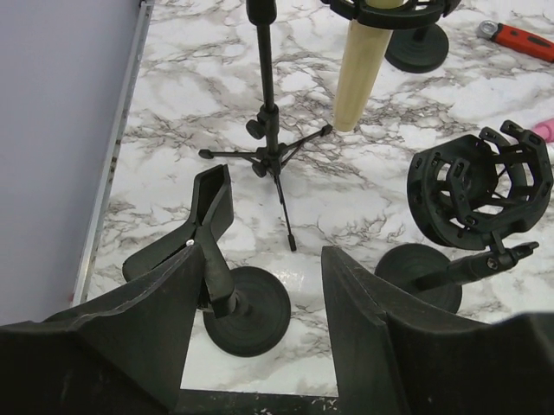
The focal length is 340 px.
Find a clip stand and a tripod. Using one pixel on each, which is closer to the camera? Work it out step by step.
Clip stand: pixel (454, 209), depth ≈ 23.8 cm
Tripod: pixel (270, 159), depth ≈ 42.5 cm
Depths: 23.8 < 42.5
Closer to the camera: clip stand
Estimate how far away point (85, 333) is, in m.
0.06
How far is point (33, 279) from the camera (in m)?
0.41
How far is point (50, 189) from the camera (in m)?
0.43
